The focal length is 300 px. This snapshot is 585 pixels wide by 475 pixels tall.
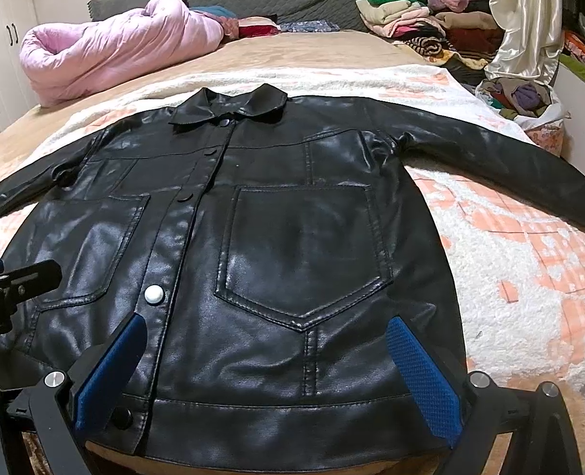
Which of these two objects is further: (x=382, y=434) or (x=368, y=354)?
(x=368, y=354)

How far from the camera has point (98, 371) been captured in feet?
0.22

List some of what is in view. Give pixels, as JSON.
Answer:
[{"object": "fluffy white blanket", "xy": [524, 255]}, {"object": "tan plush bedspread", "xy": [307, 48]}, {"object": "cream satin curtain", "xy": [519, 0]}]

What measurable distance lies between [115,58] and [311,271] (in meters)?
1.13

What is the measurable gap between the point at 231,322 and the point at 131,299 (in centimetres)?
8.2

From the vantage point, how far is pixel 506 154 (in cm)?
30.0

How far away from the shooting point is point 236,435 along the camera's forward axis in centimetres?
13.6

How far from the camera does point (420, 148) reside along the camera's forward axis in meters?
0.30

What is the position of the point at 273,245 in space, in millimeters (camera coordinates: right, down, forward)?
(-15, 6, 227)

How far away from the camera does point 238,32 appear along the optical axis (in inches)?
52.73

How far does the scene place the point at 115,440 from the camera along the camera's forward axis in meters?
0.12

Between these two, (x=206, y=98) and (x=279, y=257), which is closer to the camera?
(x=279, y=257)

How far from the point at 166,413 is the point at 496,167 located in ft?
1.31

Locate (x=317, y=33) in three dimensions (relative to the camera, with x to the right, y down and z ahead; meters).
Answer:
(0.170, -1.180, 1.420)

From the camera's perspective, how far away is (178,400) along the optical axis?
0.492 feet

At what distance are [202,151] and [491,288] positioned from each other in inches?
13.92

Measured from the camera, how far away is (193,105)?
0.44 metres

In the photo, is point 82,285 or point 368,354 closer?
point 368,354
